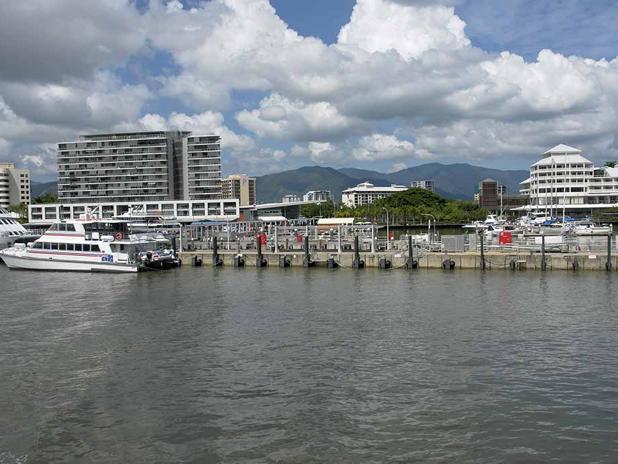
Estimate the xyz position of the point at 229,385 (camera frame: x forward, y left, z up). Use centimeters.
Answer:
(1877, 264, -511)

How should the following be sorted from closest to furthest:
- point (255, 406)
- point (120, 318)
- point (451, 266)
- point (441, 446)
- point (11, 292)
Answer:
point (441, 446) < point (255, 406) < point (120, 318) < point (11, 292) < point (451, 266)

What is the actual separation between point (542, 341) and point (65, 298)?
28.9 meters

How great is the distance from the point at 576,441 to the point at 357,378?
281 inches

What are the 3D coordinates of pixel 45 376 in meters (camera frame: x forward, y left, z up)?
(20.23, 9.43, -5.17)

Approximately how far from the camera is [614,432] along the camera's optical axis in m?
14.7

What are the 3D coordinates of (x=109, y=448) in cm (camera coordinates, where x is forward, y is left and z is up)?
(1442, 509, -553)

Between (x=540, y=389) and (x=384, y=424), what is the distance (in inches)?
226

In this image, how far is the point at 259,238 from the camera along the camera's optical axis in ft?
173

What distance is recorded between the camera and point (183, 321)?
2880 centimetres

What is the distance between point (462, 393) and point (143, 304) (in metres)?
22.4

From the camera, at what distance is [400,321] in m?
27.8

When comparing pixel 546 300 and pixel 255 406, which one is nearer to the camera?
pixel 255 406

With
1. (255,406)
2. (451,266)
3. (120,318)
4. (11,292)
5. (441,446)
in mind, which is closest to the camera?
(441,446)

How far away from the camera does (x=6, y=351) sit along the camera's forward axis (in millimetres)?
23653

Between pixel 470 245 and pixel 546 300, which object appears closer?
pixel 546 300

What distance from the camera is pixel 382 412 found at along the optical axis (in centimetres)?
1625

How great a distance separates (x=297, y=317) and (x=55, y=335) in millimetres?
11570

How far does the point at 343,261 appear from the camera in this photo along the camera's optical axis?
5108 centimetres

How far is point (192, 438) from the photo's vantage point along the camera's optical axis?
14944mm

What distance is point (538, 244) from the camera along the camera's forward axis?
5083cm

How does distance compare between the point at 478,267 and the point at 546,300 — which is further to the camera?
the point at 478,267

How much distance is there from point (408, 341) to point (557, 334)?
663 cm
